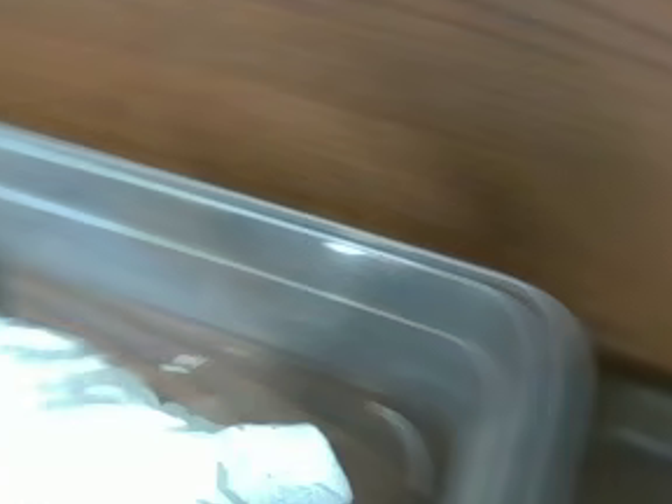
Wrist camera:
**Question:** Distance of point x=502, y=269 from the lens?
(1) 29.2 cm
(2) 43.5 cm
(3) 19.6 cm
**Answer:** 1

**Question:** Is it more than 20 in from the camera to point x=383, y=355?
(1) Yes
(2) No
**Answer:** 2

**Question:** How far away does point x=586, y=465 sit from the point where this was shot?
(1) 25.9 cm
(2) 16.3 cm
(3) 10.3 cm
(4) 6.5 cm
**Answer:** 1

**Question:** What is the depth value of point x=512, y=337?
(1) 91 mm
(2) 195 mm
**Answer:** 2

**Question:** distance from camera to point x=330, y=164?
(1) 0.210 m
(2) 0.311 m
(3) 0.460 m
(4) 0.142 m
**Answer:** 2

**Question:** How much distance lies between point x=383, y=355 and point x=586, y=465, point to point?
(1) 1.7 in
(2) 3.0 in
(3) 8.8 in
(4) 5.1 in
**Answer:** 2

